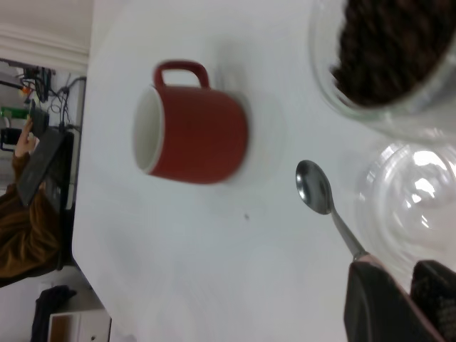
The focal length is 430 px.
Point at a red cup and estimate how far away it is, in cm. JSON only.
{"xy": [192, 132], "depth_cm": 36.6}
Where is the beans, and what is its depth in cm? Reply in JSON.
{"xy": [392, 50], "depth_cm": 19.1}
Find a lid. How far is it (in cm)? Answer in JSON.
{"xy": [413, 199], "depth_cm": 25.7}
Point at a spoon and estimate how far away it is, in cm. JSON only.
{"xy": [314, 187], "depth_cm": 20.1}
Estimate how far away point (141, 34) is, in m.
0.67
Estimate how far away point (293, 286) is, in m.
0.34
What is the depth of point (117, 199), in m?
0.73
